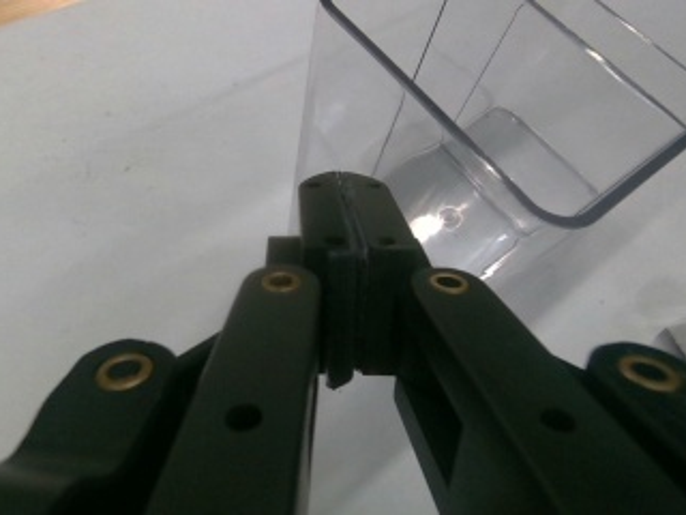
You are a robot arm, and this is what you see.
Give a pixel on the container, and its distance along the optical axis in cm.
(496,138), 21.7 cm
